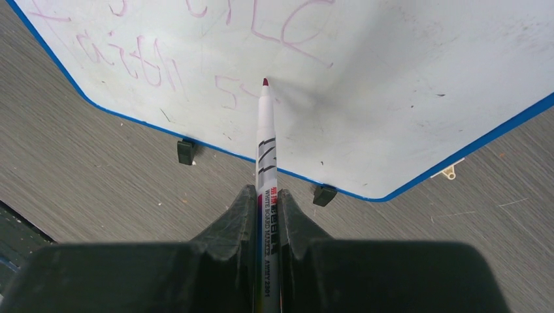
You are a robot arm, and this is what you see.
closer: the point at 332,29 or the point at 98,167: The point at 332,29.
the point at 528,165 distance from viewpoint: 27.7 cm.
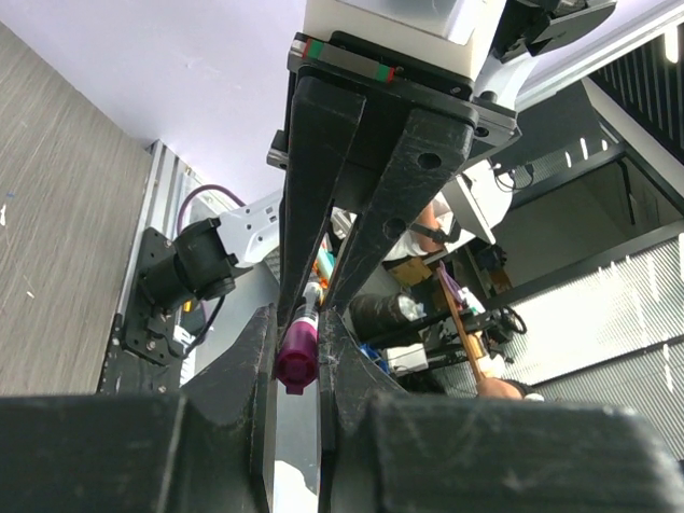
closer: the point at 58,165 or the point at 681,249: The point at 58,165.
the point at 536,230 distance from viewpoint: 487.7 cm.
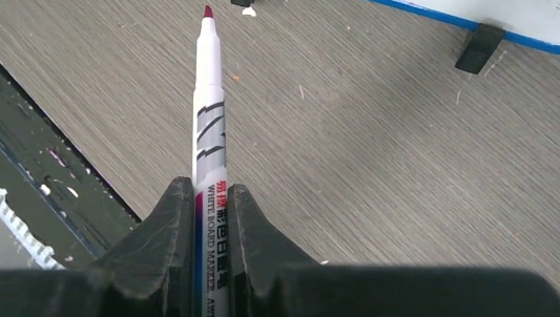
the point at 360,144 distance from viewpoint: 30.8 cm.
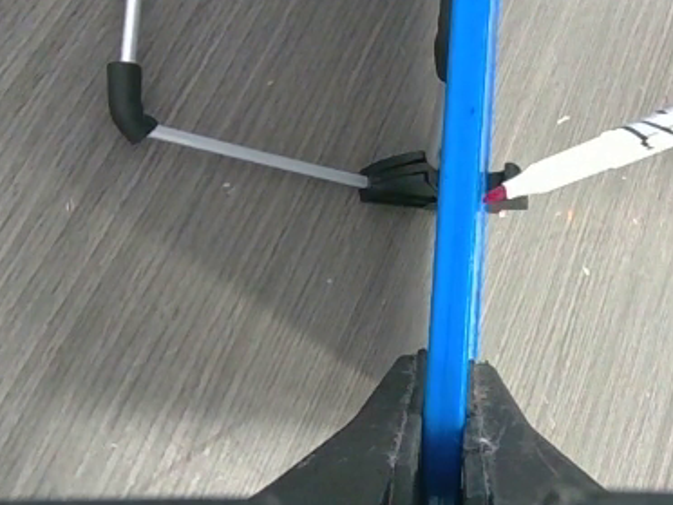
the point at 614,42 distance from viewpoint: 41.2 cm.
